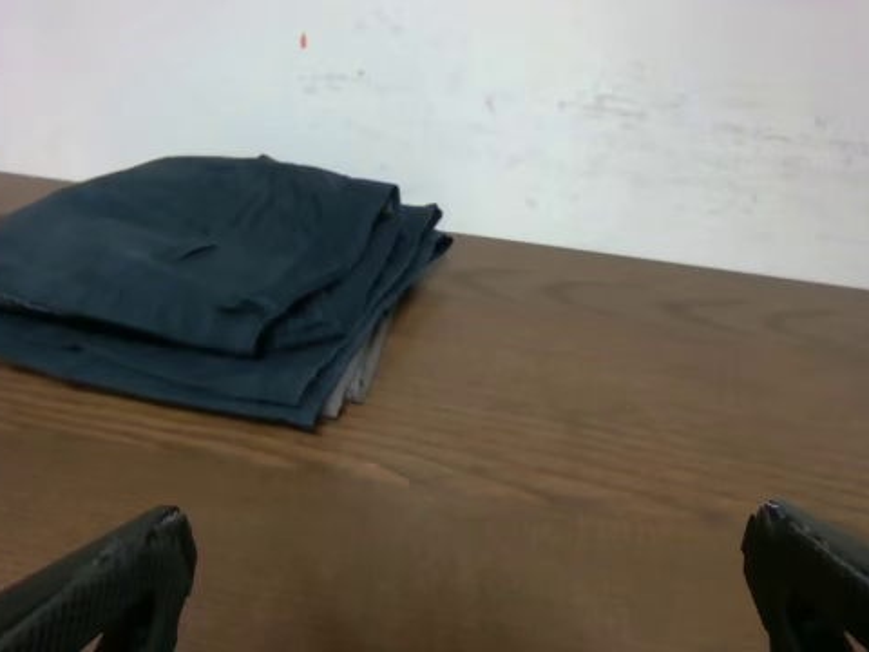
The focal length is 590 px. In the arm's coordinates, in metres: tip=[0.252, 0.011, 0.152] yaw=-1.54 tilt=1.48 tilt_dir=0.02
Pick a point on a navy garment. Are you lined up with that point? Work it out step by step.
Navy garment: pixel (190, 283)
Spot straight below the gripper: below the image
Error right in the image ~ -0.157 m
Error up in the image ~ 0.253 m
Image right, in the arm's axes = (cos(yaw), sin(yaw)) = (cos(-1.54), sin(-1.54)) = (0.031, -1.000)
Image up, in the arm's axes = (-sin(yaw), cos(yaw)) = (1.000, 0.031)
Move = error right * image right + error up * image up = -0.157 * (0.031, -1.000) + 0.253 * (1.000, 0.031) = (0.248, 0.165) m
New position = tip + move = (0.252, 0.011) + (0.248, 0.165) = (0.500, 0.176) m
Distance to move = sqrt(0.248**2 + 0.165**2) = 0.298 m
Lined up (within 0.02 m)? 0.298 >= 0.02, so no
